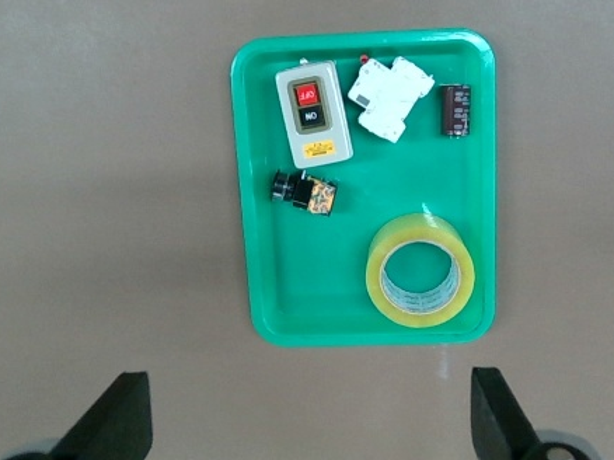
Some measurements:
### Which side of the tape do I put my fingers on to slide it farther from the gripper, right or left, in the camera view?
left

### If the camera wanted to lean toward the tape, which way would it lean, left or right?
right

